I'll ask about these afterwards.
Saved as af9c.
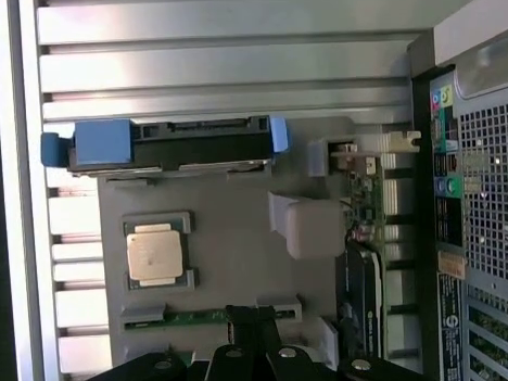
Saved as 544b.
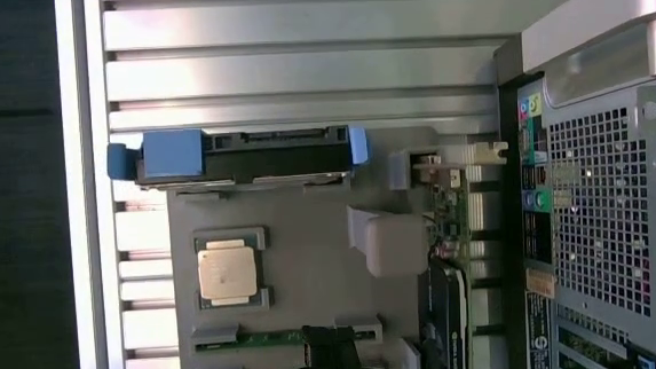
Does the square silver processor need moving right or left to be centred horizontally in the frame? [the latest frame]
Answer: right
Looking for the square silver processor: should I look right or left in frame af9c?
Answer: left
